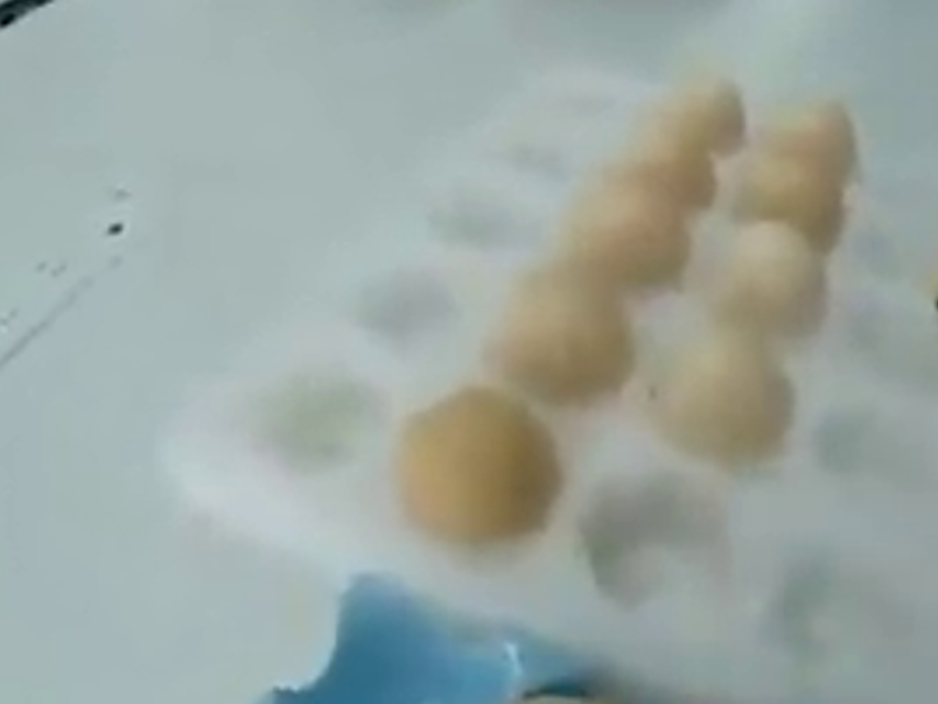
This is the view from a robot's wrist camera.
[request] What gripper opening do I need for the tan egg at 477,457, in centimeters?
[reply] Around 4 cm, I'd say.
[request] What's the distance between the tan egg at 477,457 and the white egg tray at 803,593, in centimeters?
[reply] 9 cm or so.
